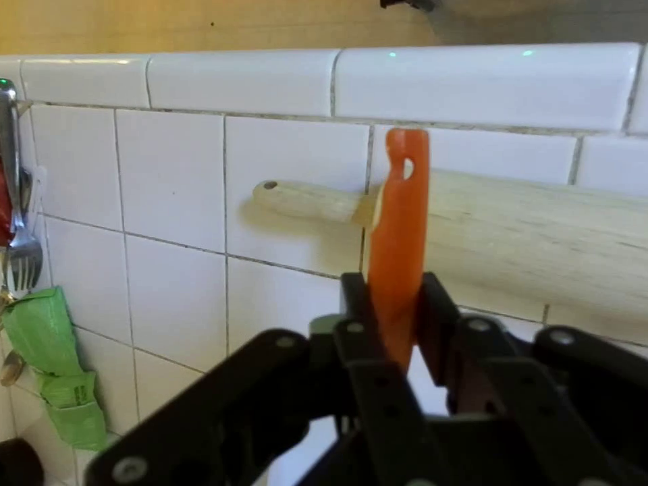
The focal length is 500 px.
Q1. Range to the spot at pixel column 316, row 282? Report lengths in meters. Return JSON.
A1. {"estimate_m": 0.346}

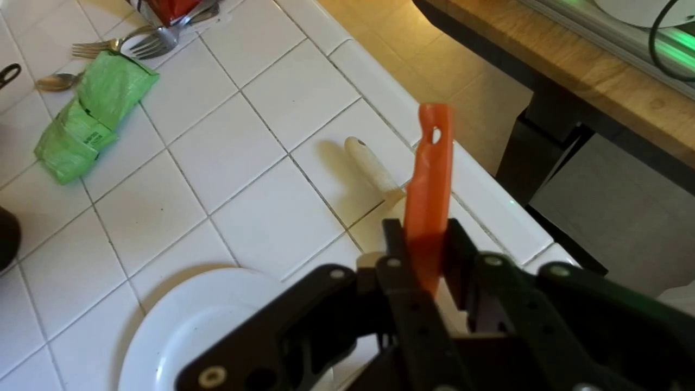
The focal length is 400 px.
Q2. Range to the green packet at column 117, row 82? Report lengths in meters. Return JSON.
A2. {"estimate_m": 0.499}

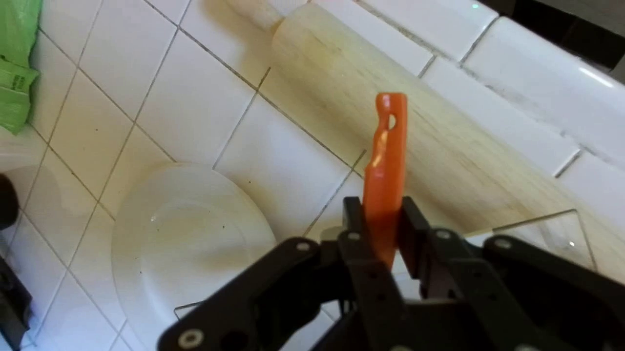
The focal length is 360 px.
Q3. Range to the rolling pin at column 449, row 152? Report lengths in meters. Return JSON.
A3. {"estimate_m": 0.203}

